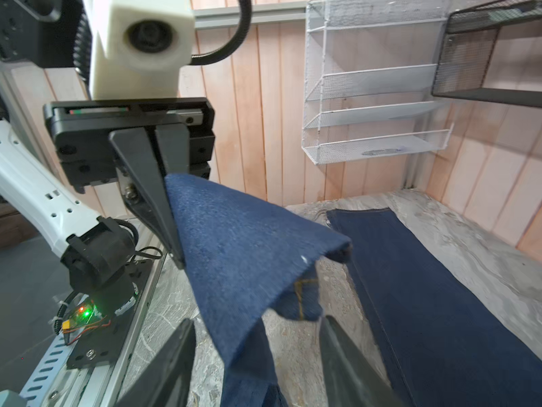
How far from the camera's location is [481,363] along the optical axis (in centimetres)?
30.9

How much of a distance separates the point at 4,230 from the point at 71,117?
0.731 metres

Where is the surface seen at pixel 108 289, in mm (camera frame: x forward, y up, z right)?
(341, -126, -255)

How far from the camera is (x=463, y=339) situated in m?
0.334

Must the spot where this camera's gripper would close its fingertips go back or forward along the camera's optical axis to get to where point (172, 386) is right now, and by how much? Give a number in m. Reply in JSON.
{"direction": "back", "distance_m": 0.026}

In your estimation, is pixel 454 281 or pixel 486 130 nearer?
pixel 454 281

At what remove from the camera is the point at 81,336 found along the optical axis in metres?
0.336

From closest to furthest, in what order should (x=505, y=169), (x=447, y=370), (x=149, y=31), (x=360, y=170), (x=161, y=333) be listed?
1. (x=149, y=31)
2. (x=447, y=370)
3. (x=161, y=333)
4. (x=505, y=169)
5. (x=360, y=170)

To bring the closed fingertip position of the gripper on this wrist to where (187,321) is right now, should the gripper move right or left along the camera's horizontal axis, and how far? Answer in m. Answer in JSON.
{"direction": "left", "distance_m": 0.025}

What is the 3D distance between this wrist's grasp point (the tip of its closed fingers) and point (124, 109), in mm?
137

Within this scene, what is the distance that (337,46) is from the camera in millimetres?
535

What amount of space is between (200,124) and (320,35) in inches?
18.94

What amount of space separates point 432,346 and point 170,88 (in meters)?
0.418

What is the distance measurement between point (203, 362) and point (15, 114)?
2.155 feet

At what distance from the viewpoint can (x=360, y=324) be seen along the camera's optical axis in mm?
356

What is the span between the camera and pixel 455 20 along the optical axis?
0.420 metres

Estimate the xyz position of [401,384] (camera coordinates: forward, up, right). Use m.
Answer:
(0.288, -0.203, 0.155)

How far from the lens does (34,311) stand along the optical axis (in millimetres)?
383

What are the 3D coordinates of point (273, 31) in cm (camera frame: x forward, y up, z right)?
(52.8, 37.7, 0.4)

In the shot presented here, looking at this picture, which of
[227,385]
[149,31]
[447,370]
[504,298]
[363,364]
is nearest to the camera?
[363,364]

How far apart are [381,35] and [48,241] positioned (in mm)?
739

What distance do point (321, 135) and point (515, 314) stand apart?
47.4cm

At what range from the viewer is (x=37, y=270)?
1.539 ft

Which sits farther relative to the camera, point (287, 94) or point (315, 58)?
point (287, 94)

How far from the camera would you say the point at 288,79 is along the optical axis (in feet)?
1.902

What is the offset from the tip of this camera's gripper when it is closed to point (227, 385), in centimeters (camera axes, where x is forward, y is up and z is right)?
(18.3, -15.9, -4.6)
